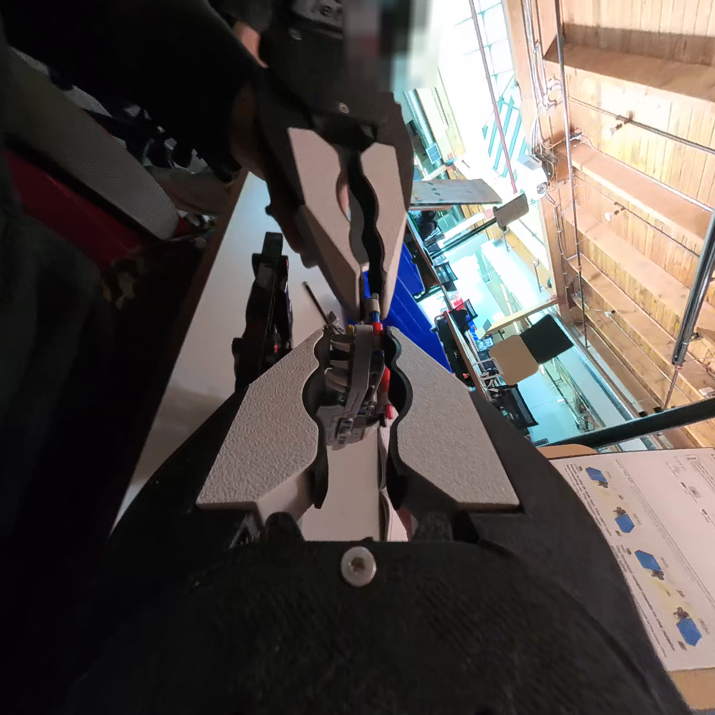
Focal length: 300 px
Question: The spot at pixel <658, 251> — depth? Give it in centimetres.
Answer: around 413.7 centimeters

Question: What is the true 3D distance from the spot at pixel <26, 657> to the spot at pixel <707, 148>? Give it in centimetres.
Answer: around 481.7 centimeters

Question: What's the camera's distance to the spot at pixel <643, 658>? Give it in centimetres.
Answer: around 4.4 centimeters

